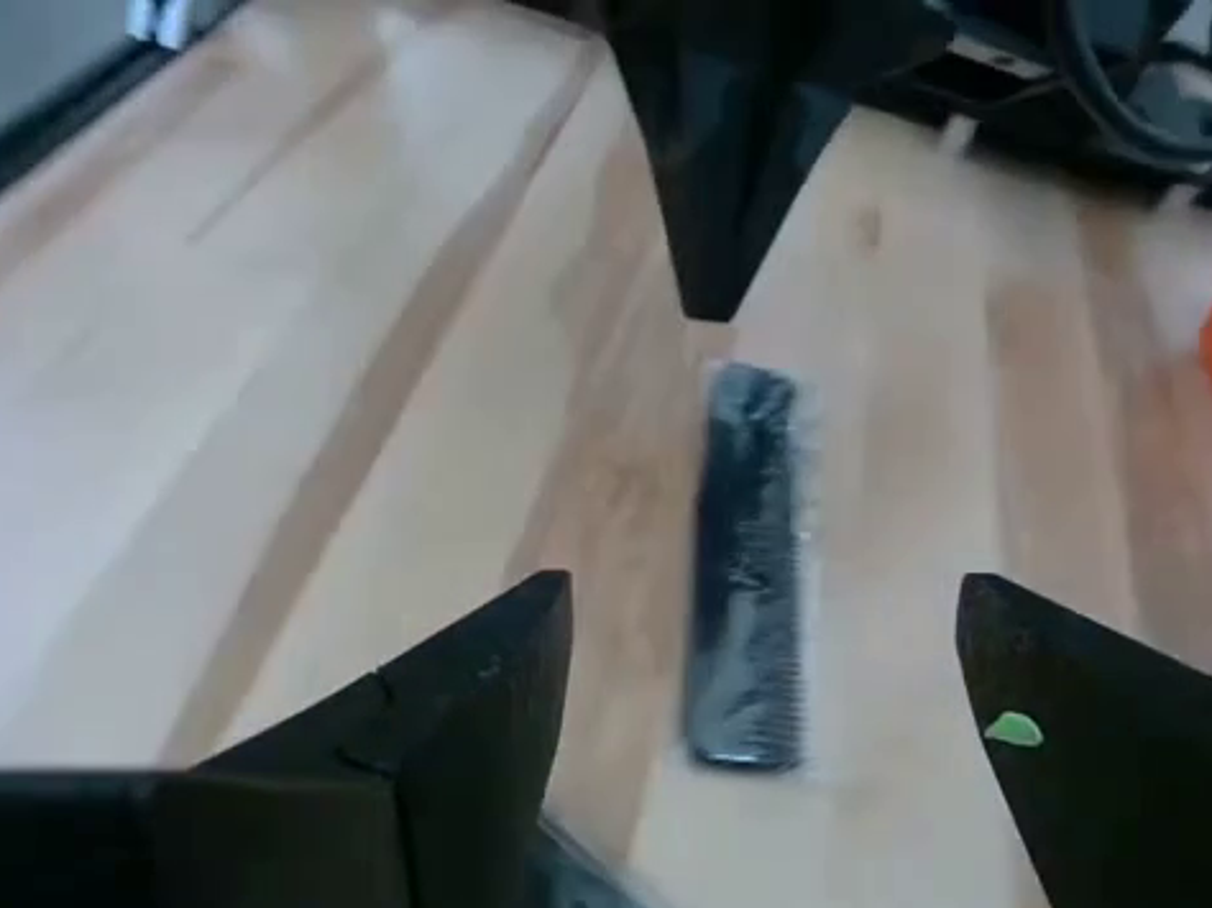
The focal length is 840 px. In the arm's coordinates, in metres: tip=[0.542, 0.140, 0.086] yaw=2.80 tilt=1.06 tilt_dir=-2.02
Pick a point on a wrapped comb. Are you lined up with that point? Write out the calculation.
Wrapped comb: pixel (742, 569)
Going straight down, the gripper lands at: (656, 822)
Error right in the picture ≈ 0.022 m
Error up in the picture ≈ 0.067 m
Picture right, in the arm's axes = (cos(yaw), sin(yaw)) = (cos(2.80), sin(2.80)) = (-0.942, 0.335)
Picture up, in the arm's axes = (-sin(yaw), cos(yaw)) = (-0.335, -0.942)
Move = error right · picture right + error up · picture up = 0.022 · (-0.942, 0.335) + 0.067 · (-0.335, -0.942) = (-0.043, -0.056) m
Goal = tip + move = (0.542, 0.140) + (-0.043, -0.056) = (0.499, 0.084) m
Distance to move = √((-0.043)² + (-0.056)²) = 0.071 m
Lined up (within 0.02 m)? 0.071 ≥ 0.02, so no
